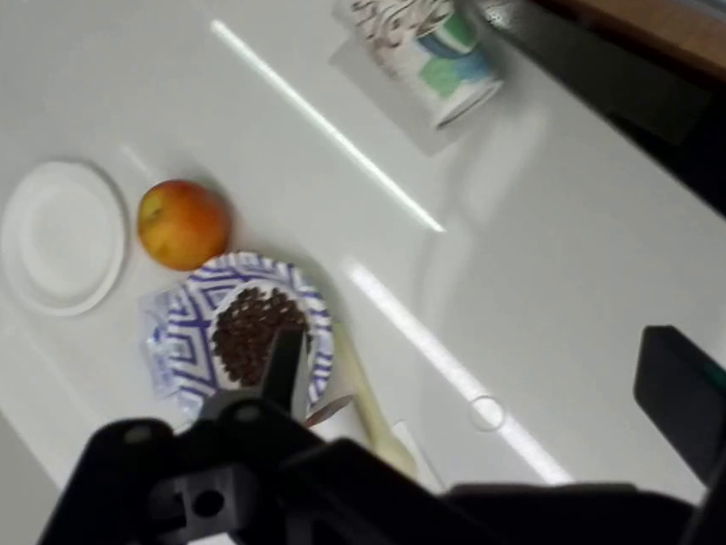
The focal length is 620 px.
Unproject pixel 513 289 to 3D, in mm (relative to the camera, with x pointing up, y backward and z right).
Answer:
(-13, -466, 113)

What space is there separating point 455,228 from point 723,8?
0.902 feet

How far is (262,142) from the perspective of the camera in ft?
1.763

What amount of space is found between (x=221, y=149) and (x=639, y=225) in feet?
1.141

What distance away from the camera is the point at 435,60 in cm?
42.1

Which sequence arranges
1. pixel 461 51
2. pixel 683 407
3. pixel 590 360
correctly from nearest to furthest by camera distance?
pixel 683 407 → pixel 461 51 → pixel 590 360

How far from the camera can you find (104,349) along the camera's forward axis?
597mm

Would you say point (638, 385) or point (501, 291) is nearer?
point (638, 385)

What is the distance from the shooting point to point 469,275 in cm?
47.7

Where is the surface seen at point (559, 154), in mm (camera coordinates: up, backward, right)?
(86, -455, 143)

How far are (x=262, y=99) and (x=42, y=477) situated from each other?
0.427 meters

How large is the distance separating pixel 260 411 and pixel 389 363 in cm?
38.7

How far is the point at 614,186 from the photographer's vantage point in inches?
17.44

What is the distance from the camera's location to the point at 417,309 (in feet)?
1.611

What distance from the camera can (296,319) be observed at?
52.0cm

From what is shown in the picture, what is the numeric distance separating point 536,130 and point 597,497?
1.317 feet

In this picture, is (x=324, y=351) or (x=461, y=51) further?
(x=324, y=351)

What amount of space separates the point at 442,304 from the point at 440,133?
0.439 ft

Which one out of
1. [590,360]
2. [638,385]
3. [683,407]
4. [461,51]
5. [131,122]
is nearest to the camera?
[683,407]

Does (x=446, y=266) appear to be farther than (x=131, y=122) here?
No

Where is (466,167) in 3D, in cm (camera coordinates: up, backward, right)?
(8.1, -47.8, 7.9)

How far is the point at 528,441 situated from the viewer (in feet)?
1.518

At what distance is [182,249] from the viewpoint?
1.652 feet
